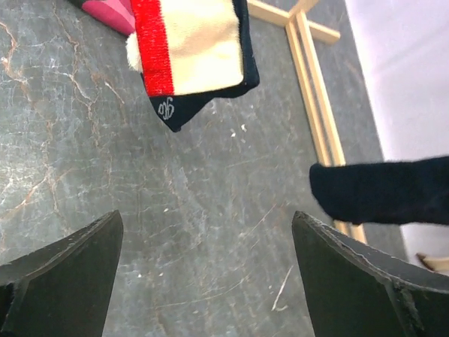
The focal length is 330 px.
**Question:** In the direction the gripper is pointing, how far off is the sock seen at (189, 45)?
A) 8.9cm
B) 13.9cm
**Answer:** A

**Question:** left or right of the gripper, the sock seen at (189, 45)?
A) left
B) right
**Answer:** A

